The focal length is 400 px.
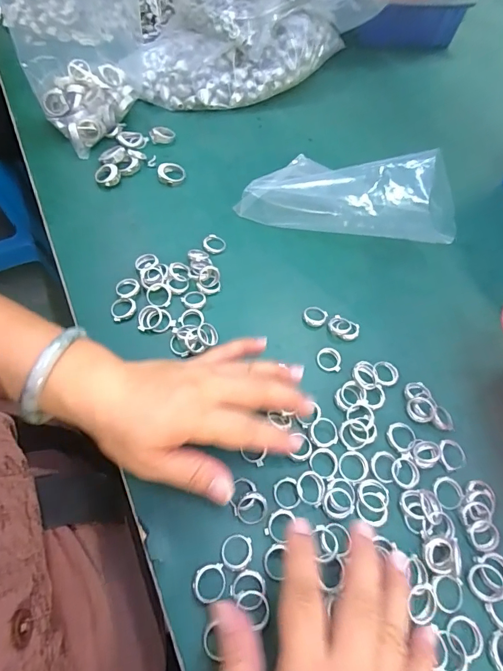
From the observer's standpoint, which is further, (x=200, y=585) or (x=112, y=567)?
(x=112, y=567)

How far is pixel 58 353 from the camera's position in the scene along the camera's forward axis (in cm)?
26.8

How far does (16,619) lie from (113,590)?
129 mm

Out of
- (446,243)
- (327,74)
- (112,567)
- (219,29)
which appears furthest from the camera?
(327,74)

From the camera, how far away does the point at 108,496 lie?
1.156ft

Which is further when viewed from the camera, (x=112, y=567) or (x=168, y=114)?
(x=168, y=114)

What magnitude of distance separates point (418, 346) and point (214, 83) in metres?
0.406

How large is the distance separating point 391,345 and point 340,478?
129 millimetres

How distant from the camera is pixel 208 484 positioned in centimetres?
25.6

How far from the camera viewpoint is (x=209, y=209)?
41.8cm

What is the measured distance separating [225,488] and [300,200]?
28.0 cm

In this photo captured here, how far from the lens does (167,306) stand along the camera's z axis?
1.165ft

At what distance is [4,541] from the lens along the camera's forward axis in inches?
7.37

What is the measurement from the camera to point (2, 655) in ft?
0.548

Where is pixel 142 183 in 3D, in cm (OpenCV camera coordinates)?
(-12.0, -16.9, 42.8)

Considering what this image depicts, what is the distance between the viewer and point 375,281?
39.2cm

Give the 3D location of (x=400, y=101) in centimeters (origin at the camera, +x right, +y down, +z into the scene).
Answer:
(20.8, -32.8, 53.3)

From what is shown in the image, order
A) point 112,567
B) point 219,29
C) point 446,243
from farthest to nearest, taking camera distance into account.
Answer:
point 219,29 → point 446,243 → point 112,567

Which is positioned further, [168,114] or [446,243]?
[168,114]

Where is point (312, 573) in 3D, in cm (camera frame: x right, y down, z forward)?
(3.2, 12.5, 22.5)

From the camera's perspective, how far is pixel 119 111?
1.455ft

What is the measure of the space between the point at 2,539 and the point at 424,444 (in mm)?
273

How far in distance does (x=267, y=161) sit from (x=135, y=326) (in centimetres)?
25.9
